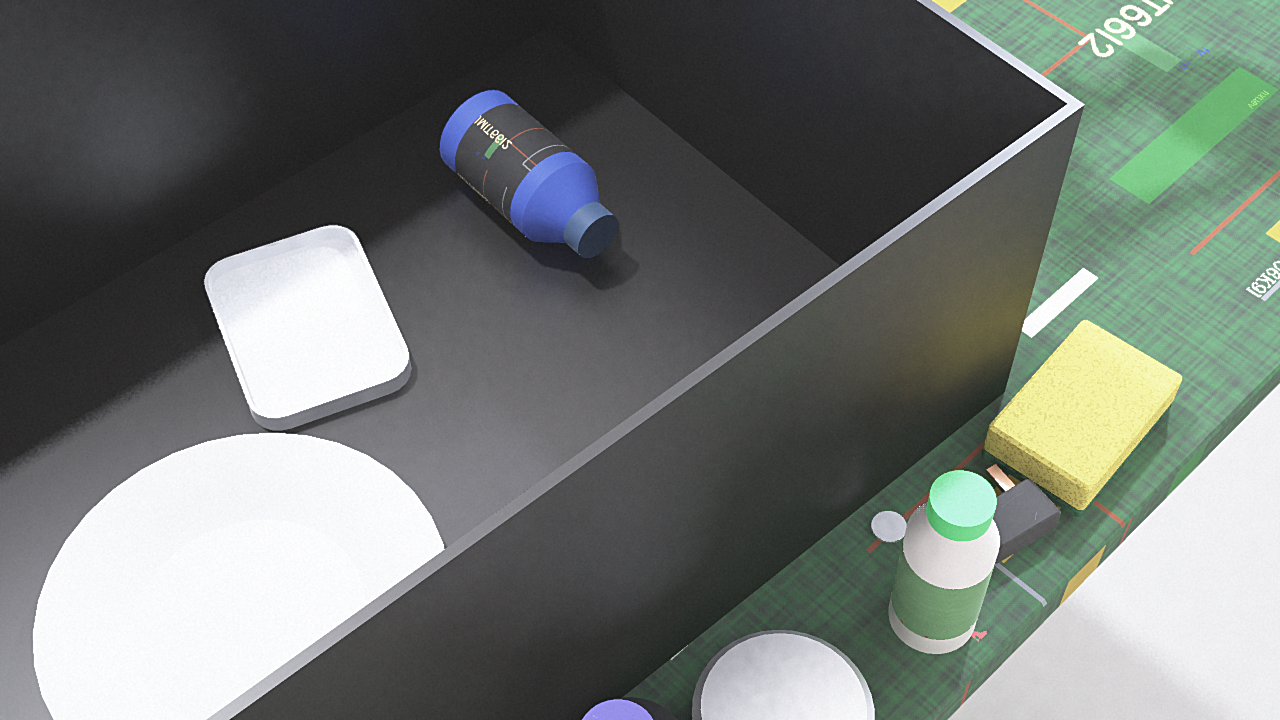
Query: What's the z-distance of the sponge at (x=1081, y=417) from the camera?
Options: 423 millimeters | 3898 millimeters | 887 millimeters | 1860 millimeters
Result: 887 millimeters
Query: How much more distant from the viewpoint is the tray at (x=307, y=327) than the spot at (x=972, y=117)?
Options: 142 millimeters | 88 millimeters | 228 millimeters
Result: 142 millimeters
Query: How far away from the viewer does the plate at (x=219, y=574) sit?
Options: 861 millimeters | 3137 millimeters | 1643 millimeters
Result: 861 millimeters
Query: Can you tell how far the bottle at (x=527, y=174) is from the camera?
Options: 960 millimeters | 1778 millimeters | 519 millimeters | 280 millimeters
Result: 960 millimeters
